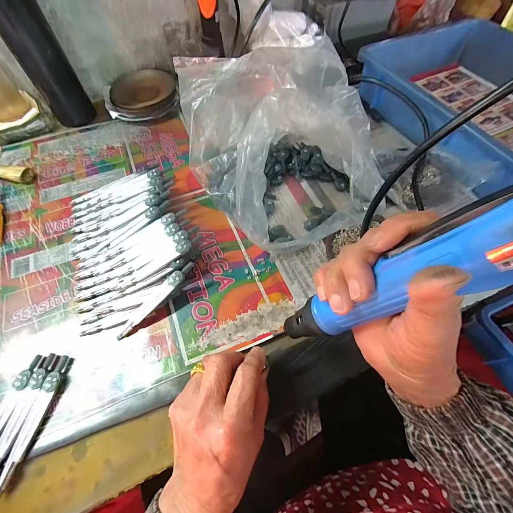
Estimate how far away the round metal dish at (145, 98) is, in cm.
50.4
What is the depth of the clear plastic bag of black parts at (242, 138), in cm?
37.8
